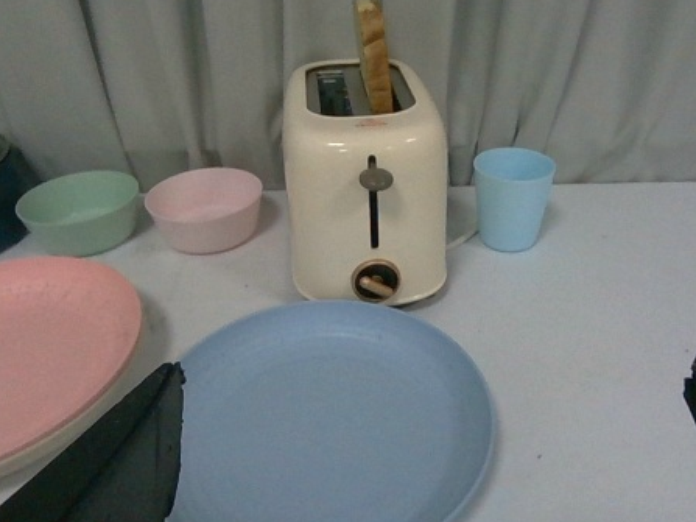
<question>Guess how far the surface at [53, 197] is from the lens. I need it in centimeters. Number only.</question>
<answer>67.1</answer>
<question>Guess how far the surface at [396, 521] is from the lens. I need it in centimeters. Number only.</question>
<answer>36.3</answer>
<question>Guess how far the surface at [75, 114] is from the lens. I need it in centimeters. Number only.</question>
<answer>66.6</answer>
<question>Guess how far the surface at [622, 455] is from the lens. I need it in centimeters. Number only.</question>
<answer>40.4</answer>
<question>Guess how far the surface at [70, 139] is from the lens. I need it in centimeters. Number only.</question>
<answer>68.5</answer>
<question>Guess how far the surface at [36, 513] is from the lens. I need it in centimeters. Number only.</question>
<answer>7.4</answer>
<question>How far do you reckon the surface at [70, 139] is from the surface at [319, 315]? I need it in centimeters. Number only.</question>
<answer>38.4</answer>
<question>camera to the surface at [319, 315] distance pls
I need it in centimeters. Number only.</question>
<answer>50.2</answer>
